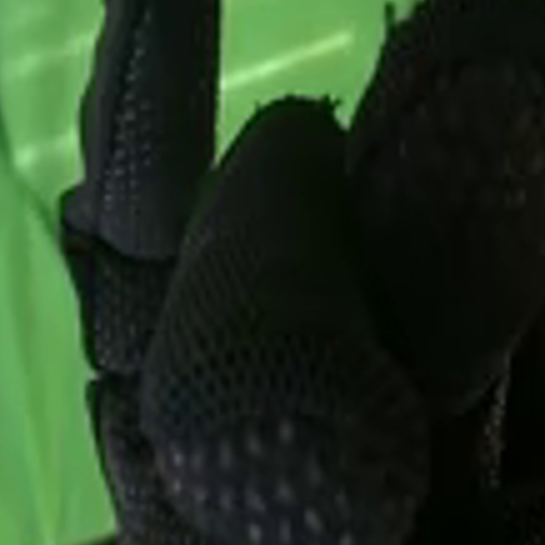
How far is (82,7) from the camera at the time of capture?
117.6 cm

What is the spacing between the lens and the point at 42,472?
1.494 metres

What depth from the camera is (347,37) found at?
3.980 ft

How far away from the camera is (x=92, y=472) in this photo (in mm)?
1492

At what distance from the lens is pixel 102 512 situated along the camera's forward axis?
152.8 cm

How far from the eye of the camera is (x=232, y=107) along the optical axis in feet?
4.073

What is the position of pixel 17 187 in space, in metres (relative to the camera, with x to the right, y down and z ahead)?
(-0.536, -0.106, 1.280)

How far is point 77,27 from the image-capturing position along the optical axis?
3.889 feet

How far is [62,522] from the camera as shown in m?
1.537

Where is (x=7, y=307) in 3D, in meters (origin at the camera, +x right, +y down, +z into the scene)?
(-0.584, 0.039, 1.362)

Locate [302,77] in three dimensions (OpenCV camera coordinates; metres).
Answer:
(0.068, -0.242, 1.232)

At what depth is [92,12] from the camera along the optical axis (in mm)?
1178
